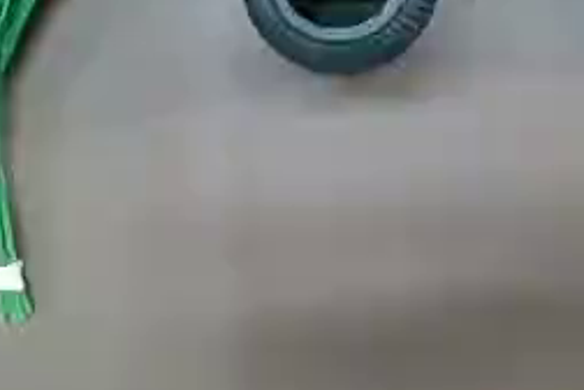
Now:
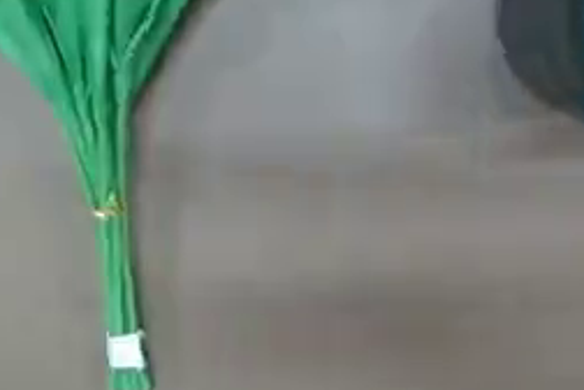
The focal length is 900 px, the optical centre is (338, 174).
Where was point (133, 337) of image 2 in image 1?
[14, 266]
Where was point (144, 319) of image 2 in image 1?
[23, 252]
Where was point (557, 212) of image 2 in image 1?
[339, 153]
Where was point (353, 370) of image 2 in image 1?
[190, 287]
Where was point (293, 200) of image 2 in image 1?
[134, 154]
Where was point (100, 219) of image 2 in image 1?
out of view
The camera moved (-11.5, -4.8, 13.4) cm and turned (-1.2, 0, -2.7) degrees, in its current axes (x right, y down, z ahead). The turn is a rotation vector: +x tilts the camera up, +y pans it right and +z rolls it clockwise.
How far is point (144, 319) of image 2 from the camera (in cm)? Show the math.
Same point in image 1: (23, 252)
Lens distortion: small
Without the rotation = (23, 252) rotated by (1.2, 0, 2.7) degrees = (21, 218)
Parallax in x = 21 − 144 = -123 px
Pixels from centre = 21 − 338 = -317 px
Depth = (focal length × move right − pixels from centre × move ahead) / parallax = (900 × (-11.5) − (-317) × 13.4) / (-123) = (-10350 − (-4247.8)) / (-123) = -6102.2 / (-123) = 49.6 cm
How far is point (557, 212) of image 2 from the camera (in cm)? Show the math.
Same point in image 1: (339, 153)
Lens distortion: small
Without the rotation = (339, 153) rotated by (1.2, 0, 2.7) degrees = (340, 134)
Parallax in x = 340 − 557 = -217 px
Pixels from centre = 340 − 338 = 2 px
Depth = (focal length × move right − pixels from centre × move ahead) / parallax = (900 × (-11.5) − 2 × 13.4) / (-217) = (-10350 − 26.8) / (-217) = -10376.8 / (-217) = 47.8 cm
